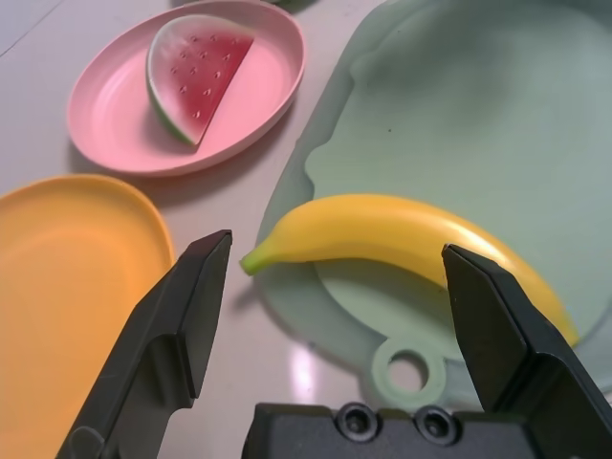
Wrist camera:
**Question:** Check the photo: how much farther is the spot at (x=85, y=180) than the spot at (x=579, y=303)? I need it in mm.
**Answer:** 84 millimetres

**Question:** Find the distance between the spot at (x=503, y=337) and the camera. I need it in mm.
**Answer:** 87 millimetres

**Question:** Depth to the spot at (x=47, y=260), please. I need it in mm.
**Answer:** 262 millimetres

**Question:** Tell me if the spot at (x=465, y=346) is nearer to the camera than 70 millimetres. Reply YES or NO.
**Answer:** NO

